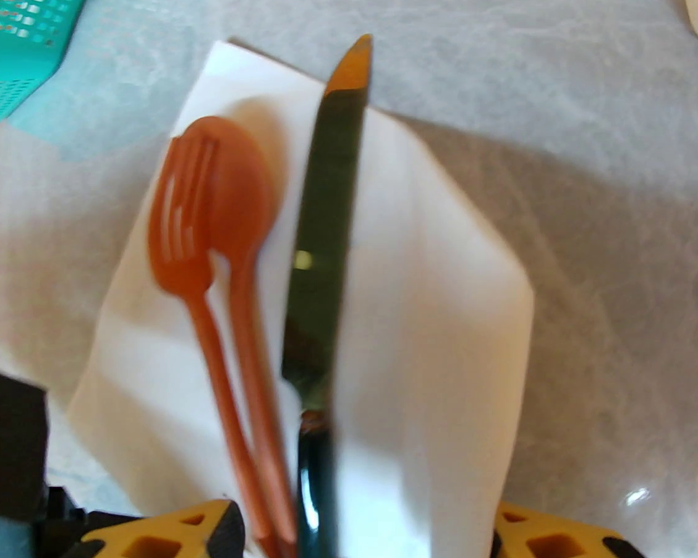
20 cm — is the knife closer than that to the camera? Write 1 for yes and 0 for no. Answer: 1
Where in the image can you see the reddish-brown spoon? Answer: [245, 179]
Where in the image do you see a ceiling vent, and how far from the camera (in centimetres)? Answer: No ceiling vent in view.
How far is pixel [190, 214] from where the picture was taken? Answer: Approximately 11.6 cm.
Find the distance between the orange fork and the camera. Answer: Approximately 11.5 cm.
